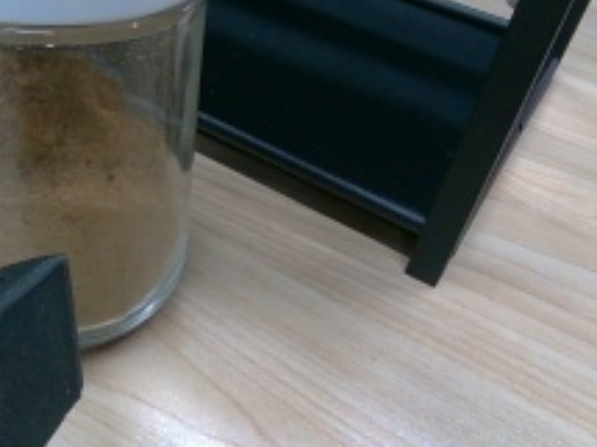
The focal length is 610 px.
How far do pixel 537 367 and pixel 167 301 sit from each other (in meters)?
0.071

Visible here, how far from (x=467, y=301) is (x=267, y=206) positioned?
0.158 ft

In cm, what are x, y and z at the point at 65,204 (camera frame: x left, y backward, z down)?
(2.8, -7.4, -0.2)

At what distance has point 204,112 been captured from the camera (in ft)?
0.483

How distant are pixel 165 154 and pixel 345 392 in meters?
0.051

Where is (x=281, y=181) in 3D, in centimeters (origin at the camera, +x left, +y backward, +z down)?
(0.4, -14.6, -1.0)

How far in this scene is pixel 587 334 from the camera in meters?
0.125

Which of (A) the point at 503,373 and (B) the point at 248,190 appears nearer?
(A) the point at 503,373

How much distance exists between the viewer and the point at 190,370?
0.328 ft

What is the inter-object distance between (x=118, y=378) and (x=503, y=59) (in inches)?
3.14

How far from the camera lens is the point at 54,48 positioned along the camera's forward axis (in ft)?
0.196

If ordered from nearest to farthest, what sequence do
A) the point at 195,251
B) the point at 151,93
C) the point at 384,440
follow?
the point at 151,93, the point at 384,440, the point at 195,251

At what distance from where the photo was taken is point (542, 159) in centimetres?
18.0

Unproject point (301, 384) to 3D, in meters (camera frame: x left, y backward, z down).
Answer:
(-0.001, -0.102, 0.027)

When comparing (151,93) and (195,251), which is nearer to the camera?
(151,93)

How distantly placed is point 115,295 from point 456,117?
4.54 inches

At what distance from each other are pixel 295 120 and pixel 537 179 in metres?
0.073

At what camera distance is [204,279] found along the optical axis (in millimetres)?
117

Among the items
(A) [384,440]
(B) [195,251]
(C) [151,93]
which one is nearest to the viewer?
(C) [151,93]

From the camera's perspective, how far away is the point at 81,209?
7.6cm

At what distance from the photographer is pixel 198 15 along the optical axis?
7.4 cm

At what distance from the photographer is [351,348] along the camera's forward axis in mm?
110

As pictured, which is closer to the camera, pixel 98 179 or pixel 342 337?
pixel 98 179
